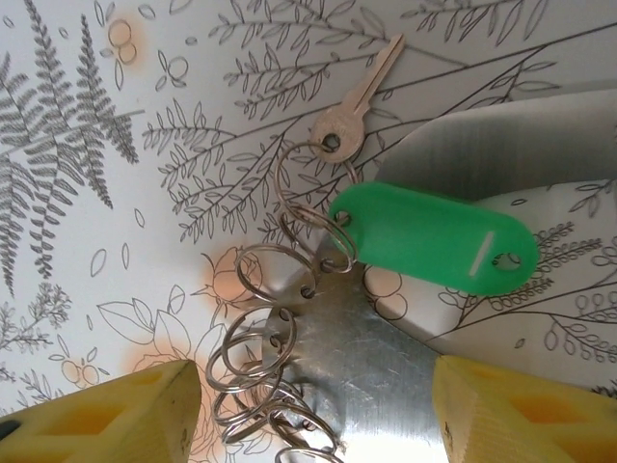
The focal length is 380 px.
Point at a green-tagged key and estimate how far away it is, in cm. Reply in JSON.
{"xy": [434, 236], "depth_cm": 8.7}
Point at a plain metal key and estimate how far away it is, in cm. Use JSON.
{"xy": [369, 77], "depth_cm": 9.5}
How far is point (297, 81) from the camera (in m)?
0.10
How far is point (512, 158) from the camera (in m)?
0.09
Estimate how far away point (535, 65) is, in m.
0.08
